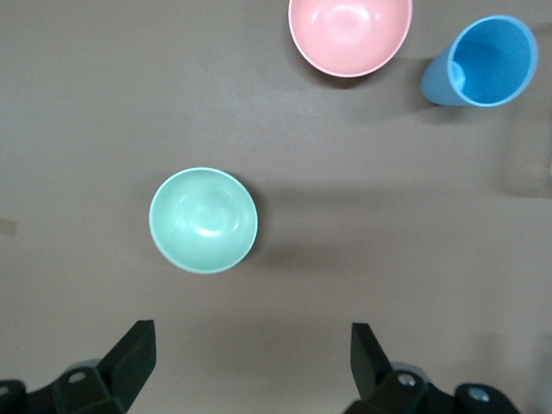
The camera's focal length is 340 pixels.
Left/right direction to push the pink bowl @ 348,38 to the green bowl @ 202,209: left.
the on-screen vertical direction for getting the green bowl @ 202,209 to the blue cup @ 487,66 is up
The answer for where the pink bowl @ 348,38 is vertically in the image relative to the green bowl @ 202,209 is up.
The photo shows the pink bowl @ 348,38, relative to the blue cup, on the left.
